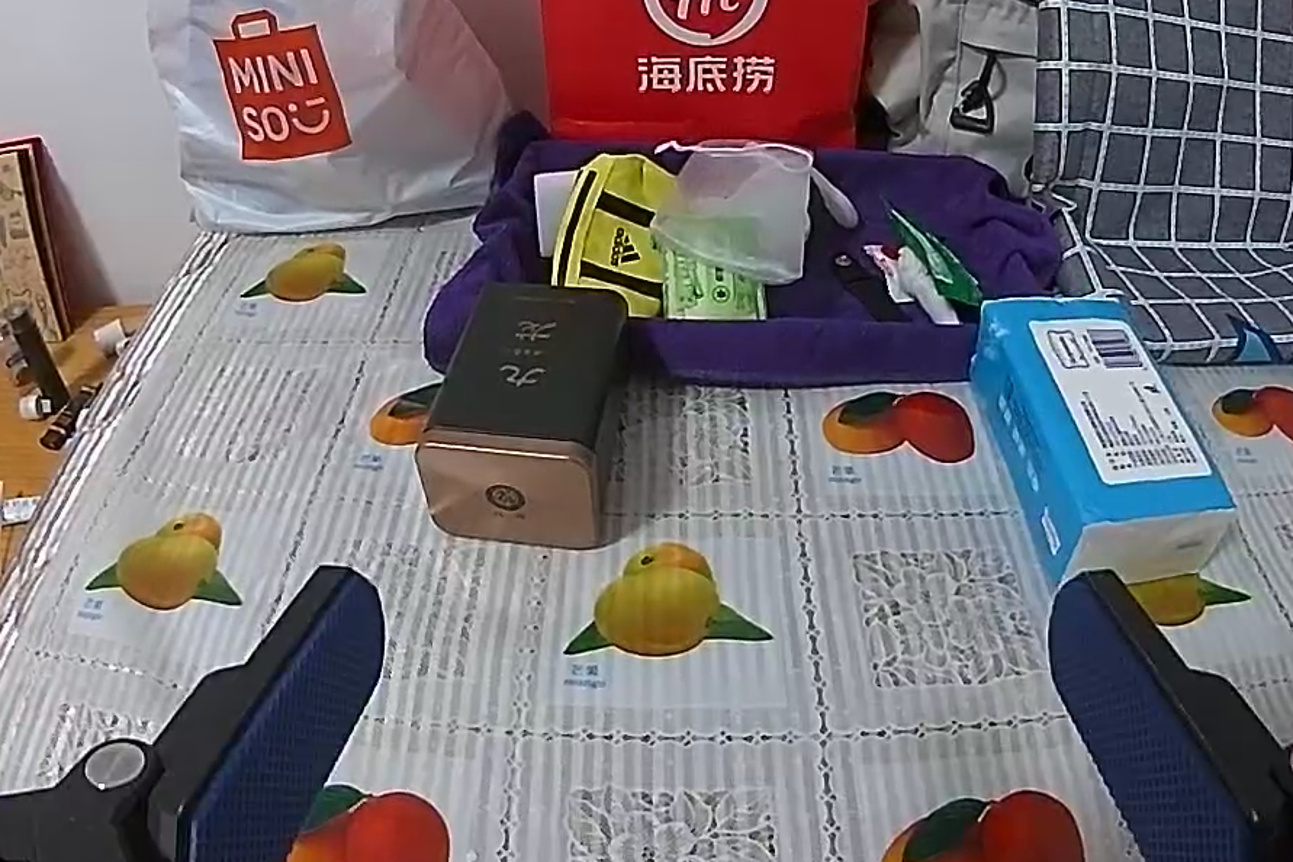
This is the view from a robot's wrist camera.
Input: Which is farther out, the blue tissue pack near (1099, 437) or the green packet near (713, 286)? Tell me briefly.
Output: That's the green packet.
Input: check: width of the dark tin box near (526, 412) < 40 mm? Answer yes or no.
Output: no
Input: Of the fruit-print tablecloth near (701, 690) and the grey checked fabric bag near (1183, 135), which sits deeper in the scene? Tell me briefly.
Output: The grey checked fabric bag is further.
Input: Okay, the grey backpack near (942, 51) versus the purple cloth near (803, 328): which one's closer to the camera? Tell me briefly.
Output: Should be the purple cloth.
